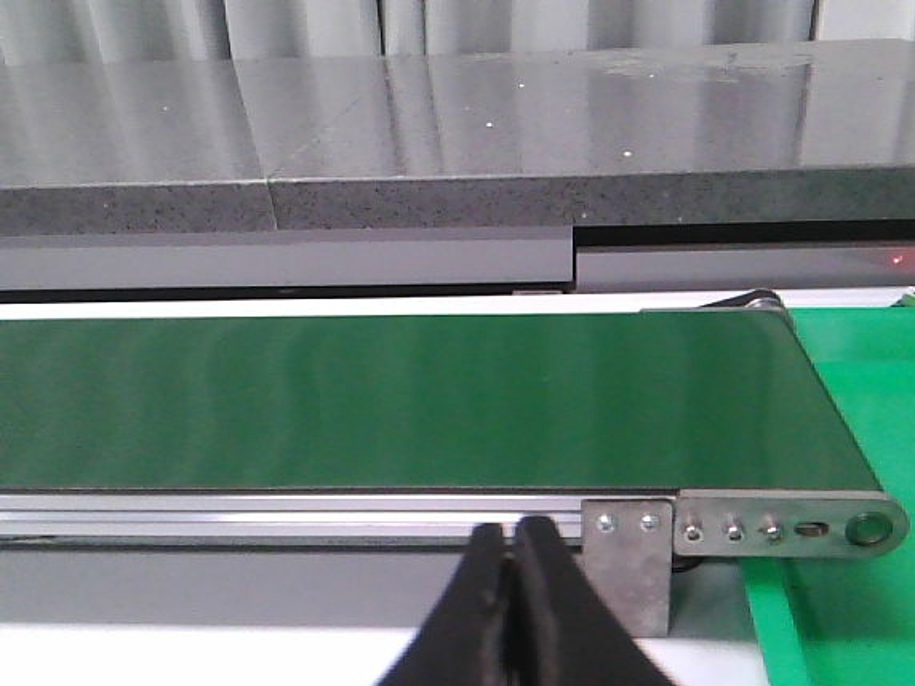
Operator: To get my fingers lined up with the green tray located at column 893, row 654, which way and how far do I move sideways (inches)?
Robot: 6 in to the right
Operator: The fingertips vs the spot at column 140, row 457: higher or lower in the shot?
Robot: lower
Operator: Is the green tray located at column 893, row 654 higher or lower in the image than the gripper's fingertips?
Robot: lower
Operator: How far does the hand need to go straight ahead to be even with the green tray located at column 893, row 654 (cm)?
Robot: about 15 cm
